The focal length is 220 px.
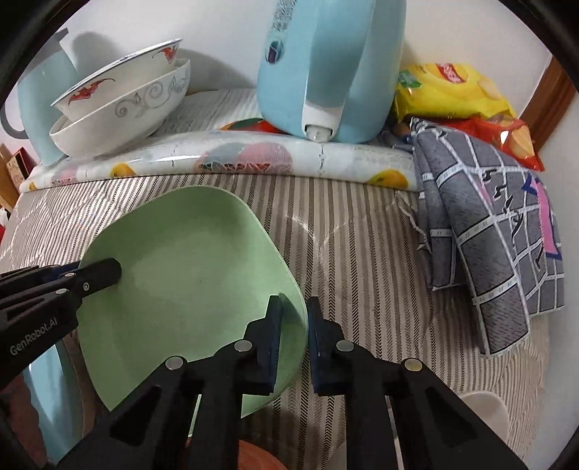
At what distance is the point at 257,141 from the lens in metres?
0.161

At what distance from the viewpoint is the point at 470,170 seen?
0.122 meters

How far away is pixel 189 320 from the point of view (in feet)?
0.408

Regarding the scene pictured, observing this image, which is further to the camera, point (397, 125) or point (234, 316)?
point (397, 125)

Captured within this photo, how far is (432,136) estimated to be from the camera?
5.10 inches

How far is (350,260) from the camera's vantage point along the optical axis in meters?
0.153

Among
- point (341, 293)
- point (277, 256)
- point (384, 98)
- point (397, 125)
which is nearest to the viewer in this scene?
point (277, 256)

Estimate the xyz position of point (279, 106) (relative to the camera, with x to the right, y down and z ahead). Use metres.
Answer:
(-0.013, -0.129, 0.176)

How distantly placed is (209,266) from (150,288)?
0.047m

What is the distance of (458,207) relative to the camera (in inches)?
4.66

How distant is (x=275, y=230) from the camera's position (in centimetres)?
15.8

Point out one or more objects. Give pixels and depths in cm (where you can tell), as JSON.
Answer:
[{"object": "kettle", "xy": [326, 65], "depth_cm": 9.3}, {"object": "blue plate", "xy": [43, 391]}, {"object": "cloth", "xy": [499, 217]}]

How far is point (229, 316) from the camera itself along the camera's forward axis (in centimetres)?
12.8

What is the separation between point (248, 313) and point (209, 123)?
211 millimetres

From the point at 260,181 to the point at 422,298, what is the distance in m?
0.159

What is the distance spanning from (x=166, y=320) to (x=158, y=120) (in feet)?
0.642

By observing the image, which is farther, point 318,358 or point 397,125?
point 397,125

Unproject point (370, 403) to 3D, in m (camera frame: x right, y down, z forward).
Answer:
(0.021, 0.044, 0.049)
